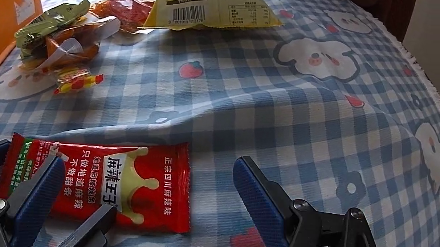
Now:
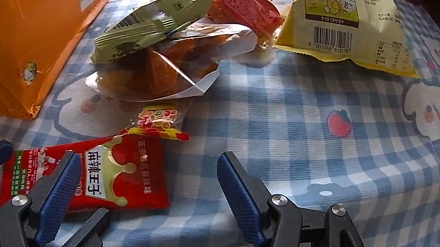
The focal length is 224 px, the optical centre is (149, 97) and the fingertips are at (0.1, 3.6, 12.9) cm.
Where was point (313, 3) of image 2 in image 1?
out of view
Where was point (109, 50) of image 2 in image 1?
[22, 38]
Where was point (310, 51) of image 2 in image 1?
[169, 26]
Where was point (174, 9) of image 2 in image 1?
[67, 11]
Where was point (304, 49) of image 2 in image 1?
[165, 26]
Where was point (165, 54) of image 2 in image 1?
[55, 39]
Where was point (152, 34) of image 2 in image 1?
[49, 27]
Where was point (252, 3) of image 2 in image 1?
[134, 4]
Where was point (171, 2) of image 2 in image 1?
[65, 7]
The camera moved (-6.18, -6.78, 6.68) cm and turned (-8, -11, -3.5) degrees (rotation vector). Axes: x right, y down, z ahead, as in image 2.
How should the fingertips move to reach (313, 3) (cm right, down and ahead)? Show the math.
Same point in image 1: out of view, so can't triangulate
Depth by eye: about 13.7 cm
Right of the camera: about 13.8 cm
Down from the camera: about -7.9 cm
Offset = (right, down, depth) - fingertips = (13.8, -7.9, 13.7) - (0.1, 3.6, 12.9) = (13.7, -11.5, 0.8) cm
Would the fingertips close on that exact spot? no
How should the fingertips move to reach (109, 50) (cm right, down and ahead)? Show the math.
Same point in image 1: (22, 38)
Lens distortion: too large to triangulate
Depth by eye: about 15.1 cm
Right of the camera = (x - centre x) * depth / focal length = (109 - 149) * 15.1 / 224 = -2.7 cm
Down from the camera = (y - centre y) * depth / focal length = (50 - 97) * 15.1 / 224 = -3.2 cm
Offset = (right, down, depth) - fingertips = (-2.7, -3.2, 15.1) - (0.1, 3.6, 12.9) = (-2.8, -6.8, 2.2) cm
Would the fingertips close on that exact spot? no
